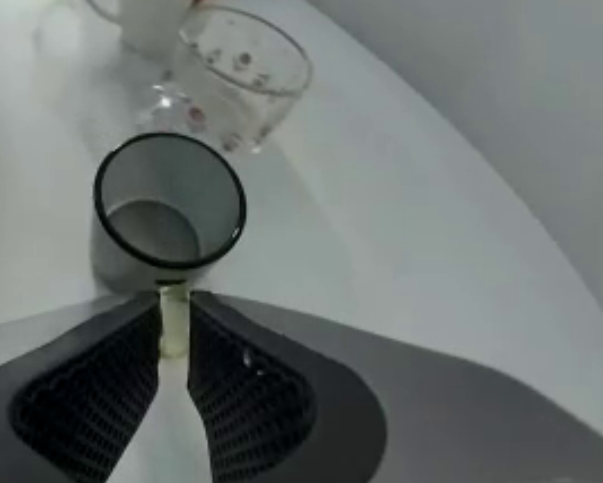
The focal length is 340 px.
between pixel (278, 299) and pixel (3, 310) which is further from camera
I think pixel (278, 299).
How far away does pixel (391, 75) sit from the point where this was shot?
Roughly 0.373 m.
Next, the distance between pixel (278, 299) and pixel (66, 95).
Looks like 0.163 m.
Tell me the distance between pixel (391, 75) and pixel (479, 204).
The distance is about 0.167 m.
